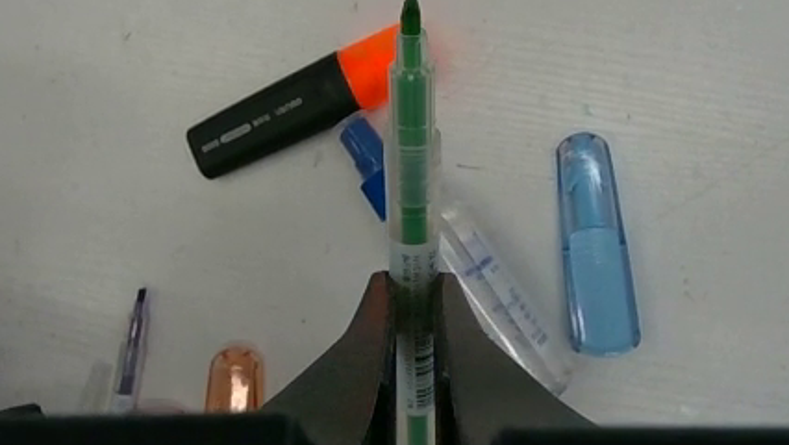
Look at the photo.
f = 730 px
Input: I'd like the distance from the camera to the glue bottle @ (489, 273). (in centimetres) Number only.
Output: 28.6
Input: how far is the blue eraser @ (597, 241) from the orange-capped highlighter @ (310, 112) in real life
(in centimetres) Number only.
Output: 12.2
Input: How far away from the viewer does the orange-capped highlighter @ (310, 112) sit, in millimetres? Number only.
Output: 290
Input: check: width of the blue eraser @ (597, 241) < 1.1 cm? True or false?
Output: False.
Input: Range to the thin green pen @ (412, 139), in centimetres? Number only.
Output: 12.6
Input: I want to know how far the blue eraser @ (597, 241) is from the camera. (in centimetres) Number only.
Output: 27.6
